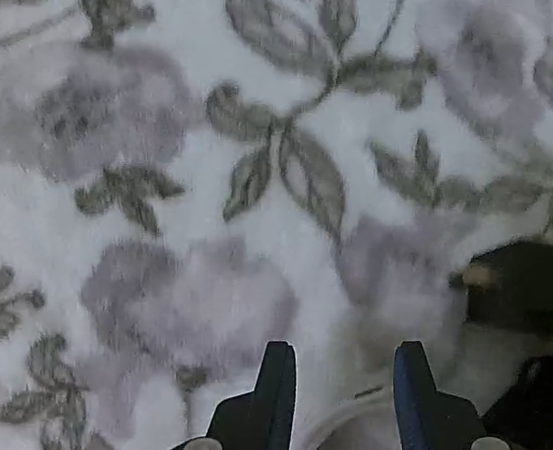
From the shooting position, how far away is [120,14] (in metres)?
0.17

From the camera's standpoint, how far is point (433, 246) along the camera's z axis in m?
0.18

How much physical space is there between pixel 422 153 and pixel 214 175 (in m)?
0.08

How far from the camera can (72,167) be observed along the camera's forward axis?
0.514 feet

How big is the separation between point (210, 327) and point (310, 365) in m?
0.04

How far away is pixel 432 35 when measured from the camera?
0.668 ft

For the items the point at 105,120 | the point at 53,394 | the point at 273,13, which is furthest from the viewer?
the point at 273,13

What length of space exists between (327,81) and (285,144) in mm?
33

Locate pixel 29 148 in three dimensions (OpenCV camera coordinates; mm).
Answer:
(-85, -26, 155)

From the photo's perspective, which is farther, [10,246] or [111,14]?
[111,14]

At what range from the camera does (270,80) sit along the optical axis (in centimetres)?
18.1

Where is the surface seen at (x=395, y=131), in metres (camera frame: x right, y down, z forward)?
(0.046, -0.036, 0.188)

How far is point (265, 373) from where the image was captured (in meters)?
0.11

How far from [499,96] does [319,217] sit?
10.8 centimetres

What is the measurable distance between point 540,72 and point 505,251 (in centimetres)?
11.7

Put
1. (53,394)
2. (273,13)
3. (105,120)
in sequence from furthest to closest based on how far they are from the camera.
(273,13) > (105,120) > (53,394)

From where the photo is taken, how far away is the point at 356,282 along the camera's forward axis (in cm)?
16.9

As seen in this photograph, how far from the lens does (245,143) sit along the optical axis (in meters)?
0.17

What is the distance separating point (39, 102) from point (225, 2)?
0.269 ft

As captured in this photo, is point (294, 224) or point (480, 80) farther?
point (480, 80)

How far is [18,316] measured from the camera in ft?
0.46

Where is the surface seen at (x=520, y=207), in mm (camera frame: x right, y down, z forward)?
(102, -8, 193)

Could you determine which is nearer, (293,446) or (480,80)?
(293,446)
